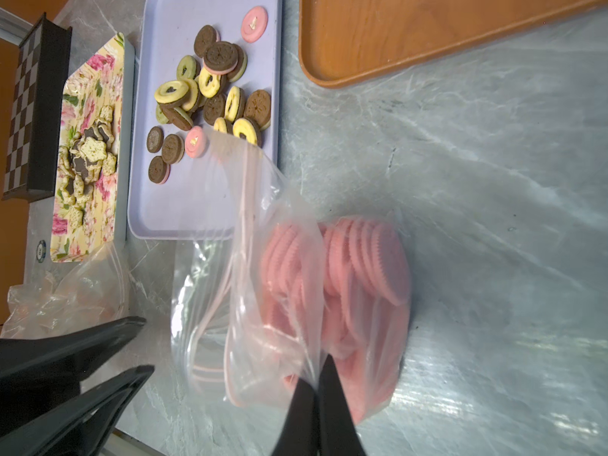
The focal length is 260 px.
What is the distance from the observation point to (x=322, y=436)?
0.062 metres

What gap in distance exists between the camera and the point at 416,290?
0.156 metres

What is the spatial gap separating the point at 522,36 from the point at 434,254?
12.3 centimetres

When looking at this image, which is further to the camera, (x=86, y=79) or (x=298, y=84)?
(x=86, y=79)

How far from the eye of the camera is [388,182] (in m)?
0.170

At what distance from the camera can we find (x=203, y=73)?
25.2cm

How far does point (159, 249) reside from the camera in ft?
1.021

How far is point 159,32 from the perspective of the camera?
341mm

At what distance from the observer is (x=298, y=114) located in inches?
8.45

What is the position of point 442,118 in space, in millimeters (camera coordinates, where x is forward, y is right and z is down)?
(154, 87, -64)

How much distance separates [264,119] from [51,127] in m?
0.527

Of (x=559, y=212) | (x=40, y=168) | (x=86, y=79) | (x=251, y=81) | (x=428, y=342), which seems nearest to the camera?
(x=559, y=212)

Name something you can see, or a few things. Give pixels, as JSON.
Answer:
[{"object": "lilac tray", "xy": [207, 205]}, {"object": "crumpled clear bag", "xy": [68, 292]}, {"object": "ziploc bag", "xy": [298, 295]}]

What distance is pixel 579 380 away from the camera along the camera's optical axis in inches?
4.54

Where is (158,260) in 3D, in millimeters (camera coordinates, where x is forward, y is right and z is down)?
(311, -169, 35)

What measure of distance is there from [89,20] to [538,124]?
0.695 metres

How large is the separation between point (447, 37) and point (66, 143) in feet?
1.961

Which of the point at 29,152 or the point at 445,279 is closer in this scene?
the point at 445,279
